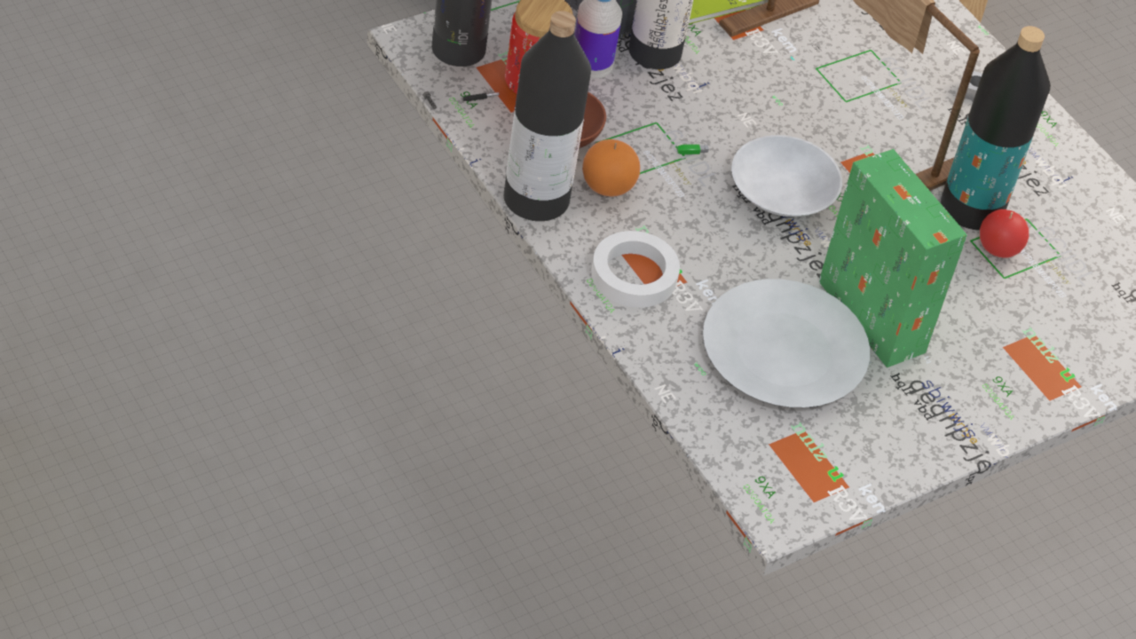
From the lens, the surface at (99,82) is about 4.33 metres away.
In this photo, of the surface at (141,177) and the bowl located at (786,176), the one closer to the camera is the bowl located at (786,176).
The plug located at (692,149) has a depth from the camera of 3.17 metres.
The distance between the lens and the bottle located at (997,132) is 3.02 metres.
Along the optical axis, the surface at (230,93) lies beyond the surface at (446,27) by 1.15 metres.
The depth of the surface at (805,317) is 3.00 metres.
